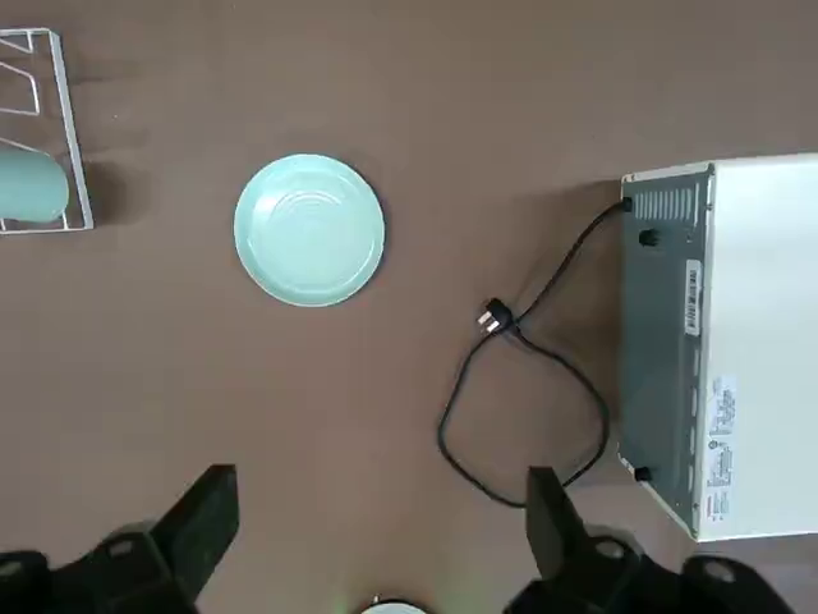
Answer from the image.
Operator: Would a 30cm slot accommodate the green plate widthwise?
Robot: yes
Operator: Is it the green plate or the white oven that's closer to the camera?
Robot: white oven
